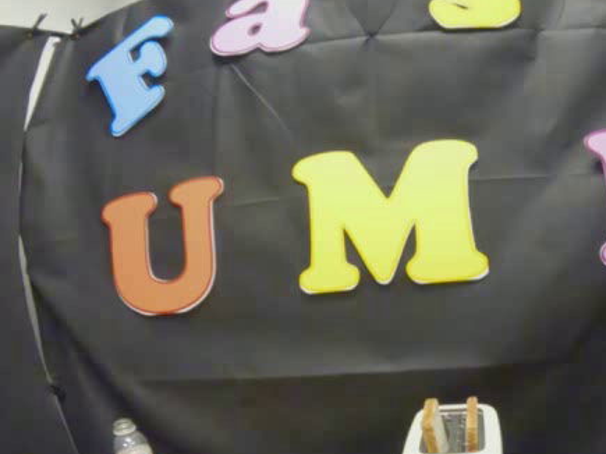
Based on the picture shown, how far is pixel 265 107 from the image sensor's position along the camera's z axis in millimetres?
934

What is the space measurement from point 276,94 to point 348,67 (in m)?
0.159

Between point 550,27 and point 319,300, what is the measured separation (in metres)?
0.829

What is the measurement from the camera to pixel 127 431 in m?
0.609

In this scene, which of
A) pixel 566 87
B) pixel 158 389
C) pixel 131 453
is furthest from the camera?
pixel 158 389

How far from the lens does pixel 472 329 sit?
2.395ft

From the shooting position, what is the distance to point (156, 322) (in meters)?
0.924

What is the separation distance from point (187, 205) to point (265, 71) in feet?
1.186

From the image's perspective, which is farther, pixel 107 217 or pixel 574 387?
pixel 107 217

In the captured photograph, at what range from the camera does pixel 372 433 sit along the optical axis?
752 mm

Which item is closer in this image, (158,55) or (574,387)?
(574,387)

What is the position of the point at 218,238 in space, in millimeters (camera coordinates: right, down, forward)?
(-176, 20, 915)

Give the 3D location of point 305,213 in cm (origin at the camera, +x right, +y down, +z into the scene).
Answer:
(0.4, -3.0, 87.8)

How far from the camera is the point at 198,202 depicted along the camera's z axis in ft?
3.086

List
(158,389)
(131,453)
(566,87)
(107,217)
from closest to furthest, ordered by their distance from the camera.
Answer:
(131,453) < (566,87) < (158,389) < (107,217)

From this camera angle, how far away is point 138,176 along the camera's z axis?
39.33 inches

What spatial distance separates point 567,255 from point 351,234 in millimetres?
403

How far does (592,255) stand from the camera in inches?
26.66

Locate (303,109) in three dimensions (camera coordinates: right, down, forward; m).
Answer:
(-0.014, -0.279, 0.910)

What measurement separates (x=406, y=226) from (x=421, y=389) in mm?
345

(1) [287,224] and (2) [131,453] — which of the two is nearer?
(2) [131,453]

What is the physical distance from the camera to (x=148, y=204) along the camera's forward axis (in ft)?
3.209

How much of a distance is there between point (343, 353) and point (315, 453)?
0.245 m
